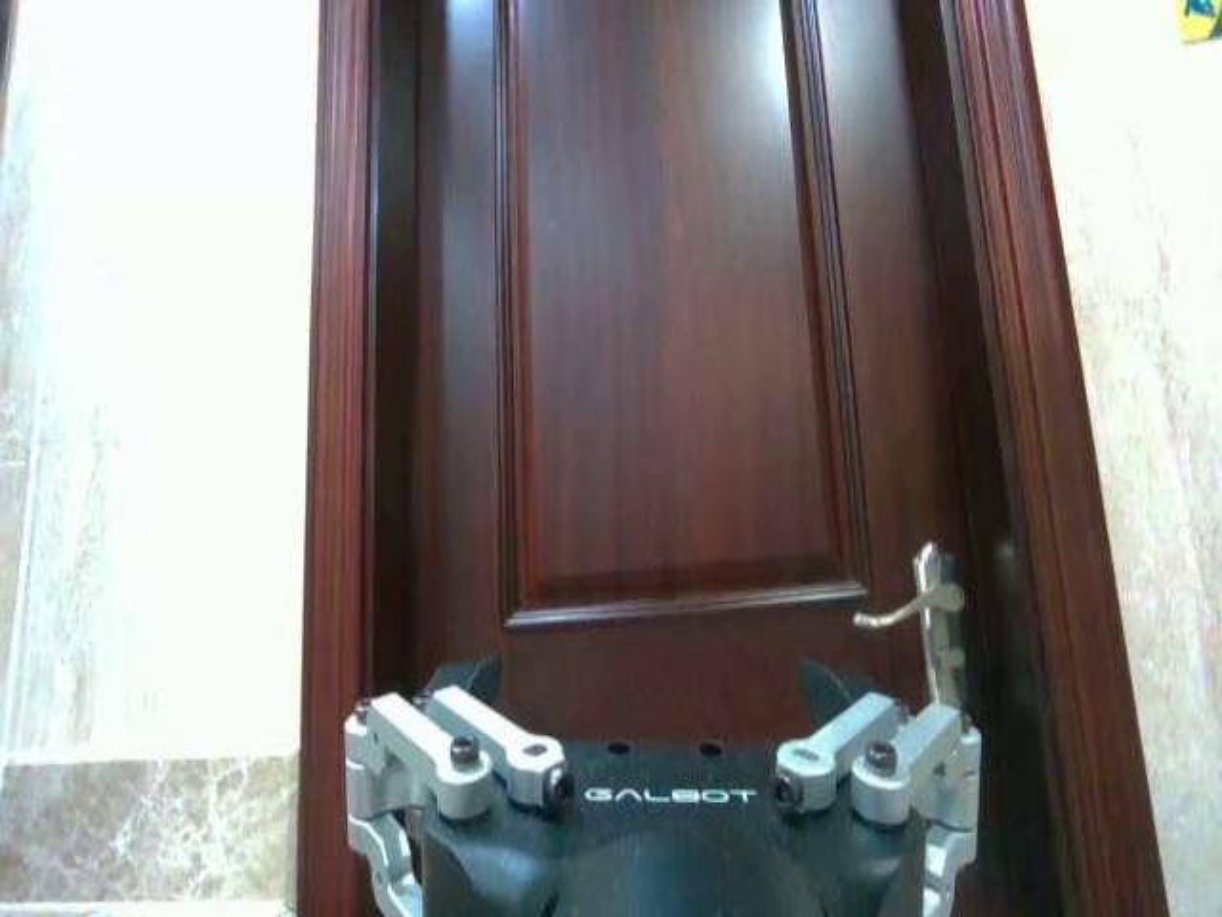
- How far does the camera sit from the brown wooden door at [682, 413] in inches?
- Approx. 31.7 inches
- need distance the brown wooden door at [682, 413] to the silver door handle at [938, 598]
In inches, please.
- Approx. 13.5 inches
